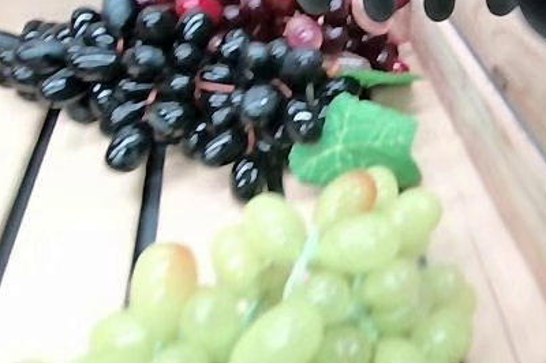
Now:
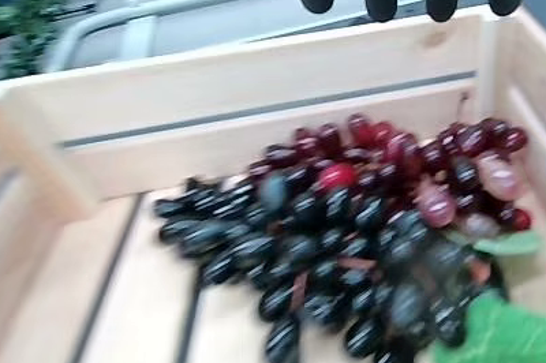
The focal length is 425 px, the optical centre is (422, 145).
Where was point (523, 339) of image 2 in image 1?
[375, 133]
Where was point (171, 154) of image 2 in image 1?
out of view
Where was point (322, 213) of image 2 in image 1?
[178, 34]
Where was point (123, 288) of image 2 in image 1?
out of view
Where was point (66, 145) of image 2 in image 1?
out of view
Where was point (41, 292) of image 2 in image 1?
out of view
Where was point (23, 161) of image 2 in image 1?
out of view
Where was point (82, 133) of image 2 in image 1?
out of view
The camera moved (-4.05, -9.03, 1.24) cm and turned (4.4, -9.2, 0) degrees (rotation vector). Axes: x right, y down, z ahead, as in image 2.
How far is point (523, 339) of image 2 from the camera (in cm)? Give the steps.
Same point in image 1: (375, 133)
Lens distortion: small
Without the rotation = (375, 133) rotated by (-4.4, 9.2, 0) degrees = (443, 166)
Disparity in y = 166 - 339 = -173 px
Pixels from centre = 166 - 145 = 21 px
Depth = (focal length × move down - pixels from centre × move ahead) / disparity = (425 × (-9.03) - 21 × 1.24) / (-173) = (-3837.75 - 26.04) / (-173) = -3863.79 / (-173) = 22.3 cm
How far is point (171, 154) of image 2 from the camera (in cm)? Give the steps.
Same point in image 1: out of view, so can't triangulate
Depth by eye ≈ 33.8 cm
